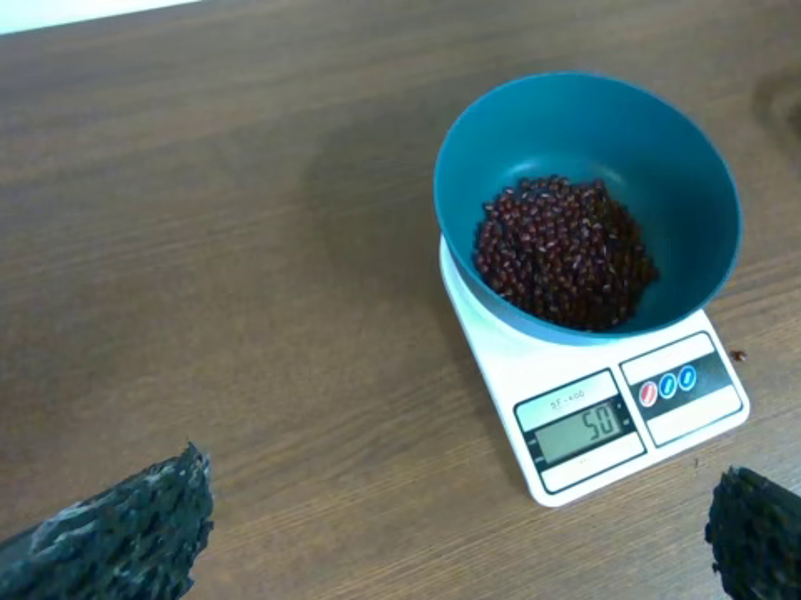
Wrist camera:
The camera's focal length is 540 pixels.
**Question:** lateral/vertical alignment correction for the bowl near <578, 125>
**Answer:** right by 0.070 meters / up by 0.020 meters

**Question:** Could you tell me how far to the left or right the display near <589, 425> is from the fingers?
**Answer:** right by 0.072 meters

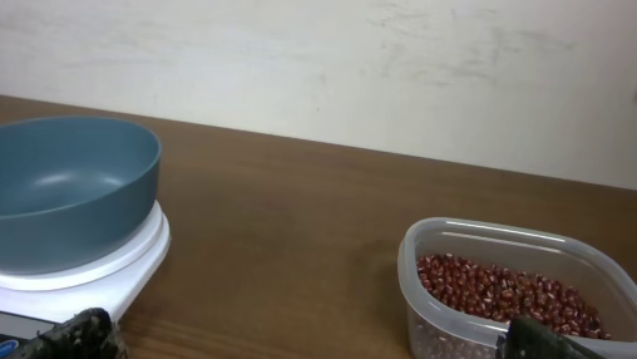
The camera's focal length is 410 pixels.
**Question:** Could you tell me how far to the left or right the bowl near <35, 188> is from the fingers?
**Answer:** left by 0.256 meters

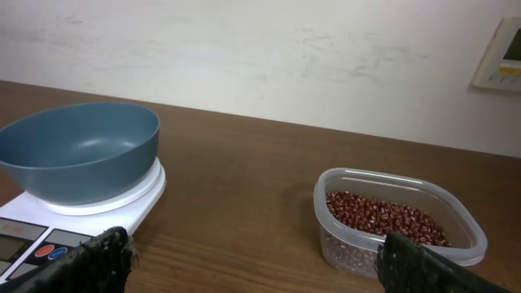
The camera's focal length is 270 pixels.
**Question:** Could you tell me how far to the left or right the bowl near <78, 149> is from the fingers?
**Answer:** left by 0.256 meters

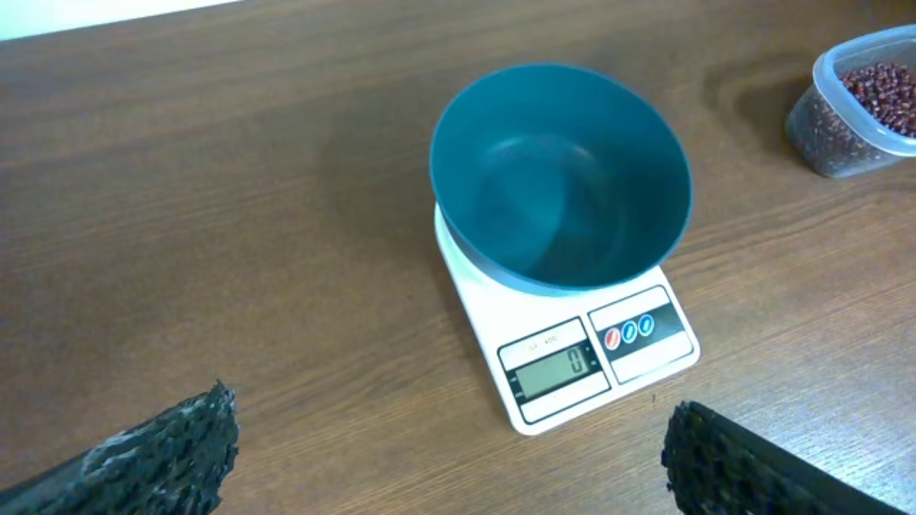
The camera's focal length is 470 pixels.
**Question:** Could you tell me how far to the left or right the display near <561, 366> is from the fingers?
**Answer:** right by 0.072 meters

